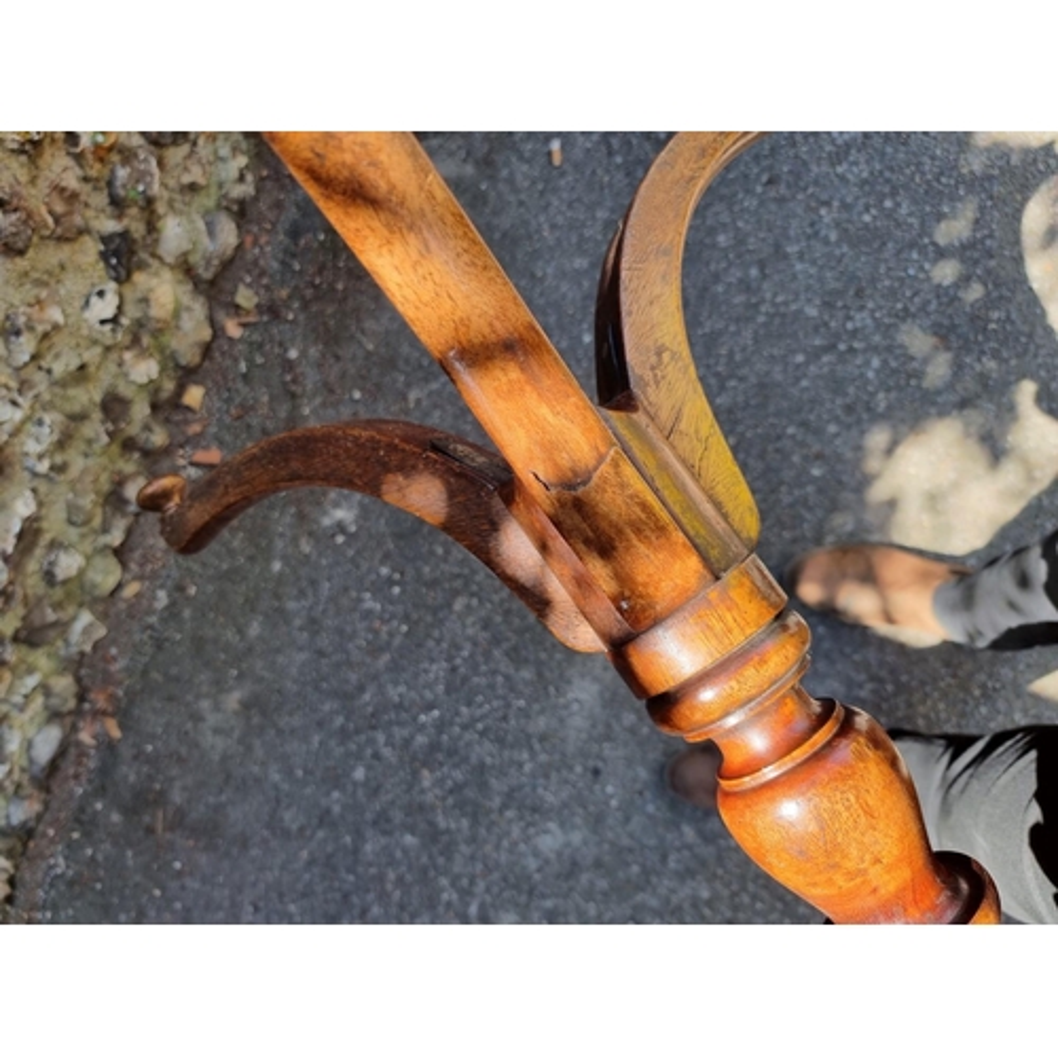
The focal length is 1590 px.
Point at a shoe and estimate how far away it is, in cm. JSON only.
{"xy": [877, 589], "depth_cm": 156.3}
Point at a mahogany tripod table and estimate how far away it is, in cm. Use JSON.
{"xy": [610, 515], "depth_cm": 76.4}
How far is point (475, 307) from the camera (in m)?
0.733
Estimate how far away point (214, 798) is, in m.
1.605
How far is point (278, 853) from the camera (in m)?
1.590
